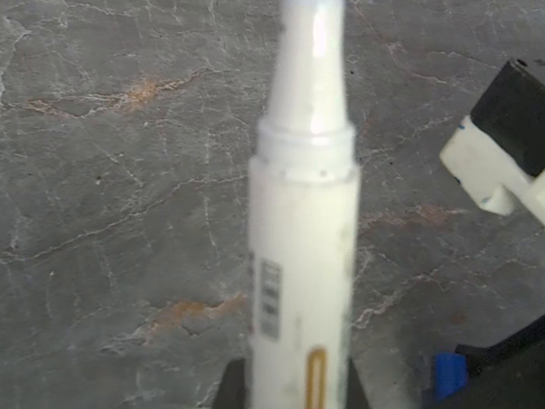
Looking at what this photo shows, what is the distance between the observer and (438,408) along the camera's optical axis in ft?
0.651

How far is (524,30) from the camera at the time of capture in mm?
316

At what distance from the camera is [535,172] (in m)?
0.147

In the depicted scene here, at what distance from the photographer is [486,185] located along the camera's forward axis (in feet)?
0.527

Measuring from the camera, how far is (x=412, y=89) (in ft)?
0.895

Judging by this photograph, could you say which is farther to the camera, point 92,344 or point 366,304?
point 366,304

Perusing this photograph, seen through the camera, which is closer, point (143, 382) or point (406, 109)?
point (143, 382)

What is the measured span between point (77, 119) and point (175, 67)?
55 mm

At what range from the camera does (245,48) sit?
0.248 m

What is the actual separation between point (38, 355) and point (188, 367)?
0.188 ft

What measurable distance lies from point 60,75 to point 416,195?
0.632 ft

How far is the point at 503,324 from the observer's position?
247mm

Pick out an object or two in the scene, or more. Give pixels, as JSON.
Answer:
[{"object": "pen", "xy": [305, 254]}]

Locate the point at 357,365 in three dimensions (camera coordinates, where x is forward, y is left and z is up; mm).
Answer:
(220, -38, -65)

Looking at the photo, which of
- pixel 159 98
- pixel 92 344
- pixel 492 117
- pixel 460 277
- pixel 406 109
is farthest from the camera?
pixel 406 109

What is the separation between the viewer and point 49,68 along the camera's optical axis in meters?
0.215

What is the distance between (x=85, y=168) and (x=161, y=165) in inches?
1.31

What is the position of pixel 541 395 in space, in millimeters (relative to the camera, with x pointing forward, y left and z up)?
(143, -78, -51)
